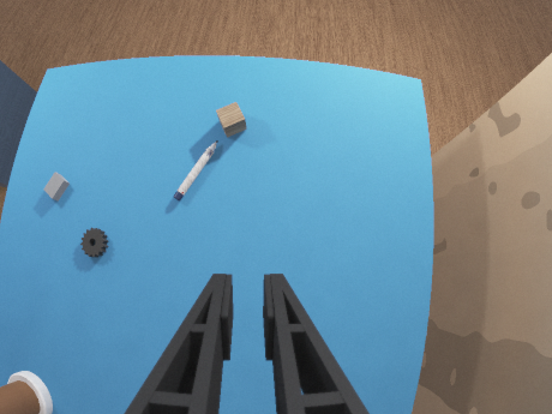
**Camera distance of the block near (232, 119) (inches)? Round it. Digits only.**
15

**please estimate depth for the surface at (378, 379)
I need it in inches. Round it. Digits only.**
13

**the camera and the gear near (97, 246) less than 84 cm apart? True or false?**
True.

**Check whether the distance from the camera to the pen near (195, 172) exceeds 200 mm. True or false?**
True.

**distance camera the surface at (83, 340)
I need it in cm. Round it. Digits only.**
34

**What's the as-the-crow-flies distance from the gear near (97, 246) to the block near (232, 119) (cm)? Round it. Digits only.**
25

